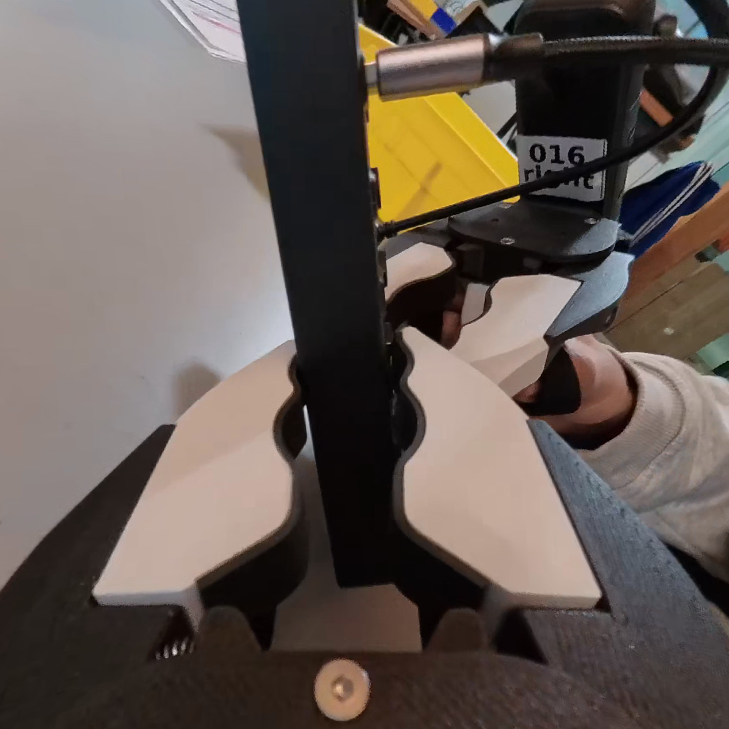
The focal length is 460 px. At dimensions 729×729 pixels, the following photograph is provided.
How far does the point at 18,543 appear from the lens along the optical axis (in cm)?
12.9

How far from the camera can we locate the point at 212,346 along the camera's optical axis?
0.728ft

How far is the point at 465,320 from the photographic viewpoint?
0.215 metres

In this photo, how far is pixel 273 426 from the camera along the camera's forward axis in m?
0.094

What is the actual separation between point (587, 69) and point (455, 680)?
205 mm

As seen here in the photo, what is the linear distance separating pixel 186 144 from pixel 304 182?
0.278 meters

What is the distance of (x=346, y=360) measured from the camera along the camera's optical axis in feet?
0.362

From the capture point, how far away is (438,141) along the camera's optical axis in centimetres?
40.2

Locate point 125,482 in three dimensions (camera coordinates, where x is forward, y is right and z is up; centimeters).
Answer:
(7.9, -4.2, -2.0)

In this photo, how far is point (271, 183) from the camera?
3.73 inches

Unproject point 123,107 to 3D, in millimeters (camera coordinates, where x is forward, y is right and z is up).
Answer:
(299, -158, 167)

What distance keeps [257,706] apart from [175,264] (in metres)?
0.230

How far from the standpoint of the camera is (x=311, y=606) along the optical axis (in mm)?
174

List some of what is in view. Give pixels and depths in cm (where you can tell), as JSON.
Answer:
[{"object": "yellow bin", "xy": [425, 145], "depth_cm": 40.9}, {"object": "long black USB hub", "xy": [306, 180], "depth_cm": 9.4}, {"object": "braided cable", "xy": [431, 67]}, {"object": "pale table", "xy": [7, 240], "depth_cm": 18.6}]
